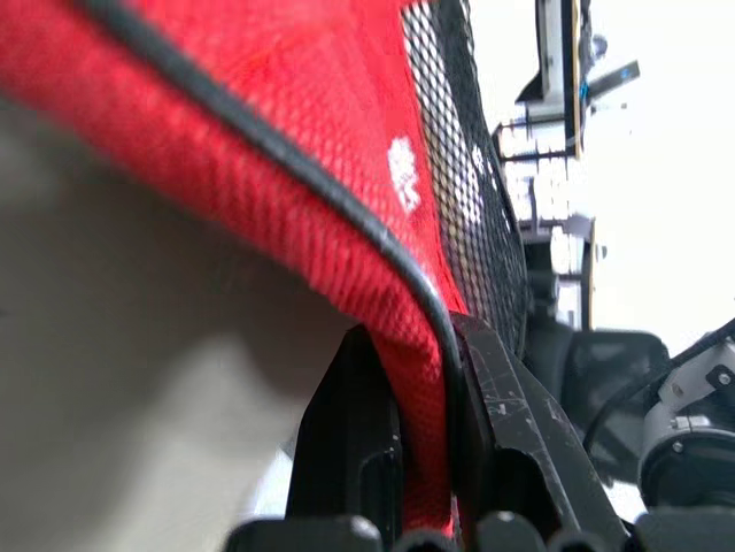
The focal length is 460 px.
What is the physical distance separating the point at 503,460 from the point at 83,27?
0.073m

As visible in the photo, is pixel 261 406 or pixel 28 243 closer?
pixel 28 243

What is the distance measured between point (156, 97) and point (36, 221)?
30 millimetres

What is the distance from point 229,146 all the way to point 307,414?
0.126 ft

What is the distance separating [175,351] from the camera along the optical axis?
0.090m

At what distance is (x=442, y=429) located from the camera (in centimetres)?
6.8

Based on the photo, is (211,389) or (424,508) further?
(211,389)

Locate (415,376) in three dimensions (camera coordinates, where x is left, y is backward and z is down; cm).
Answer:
(-0.7, -6.3, 1.4)

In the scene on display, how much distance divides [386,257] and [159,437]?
0.064 m

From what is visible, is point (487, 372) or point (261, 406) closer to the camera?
point (487, 372)

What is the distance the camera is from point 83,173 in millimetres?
73

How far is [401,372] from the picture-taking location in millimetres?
63

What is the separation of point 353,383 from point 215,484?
59mm

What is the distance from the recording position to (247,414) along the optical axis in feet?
0.352

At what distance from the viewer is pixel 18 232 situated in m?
0.066

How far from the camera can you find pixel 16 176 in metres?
0.065

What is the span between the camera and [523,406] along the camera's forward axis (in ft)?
0.205

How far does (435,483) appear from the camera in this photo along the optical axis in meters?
0.069

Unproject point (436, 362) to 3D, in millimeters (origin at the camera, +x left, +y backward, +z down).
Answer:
(-10, -65, 12)

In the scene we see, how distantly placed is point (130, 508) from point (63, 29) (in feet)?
0.265

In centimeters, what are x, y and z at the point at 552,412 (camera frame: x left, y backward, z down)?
(-2.6, -6.3, 1.9)
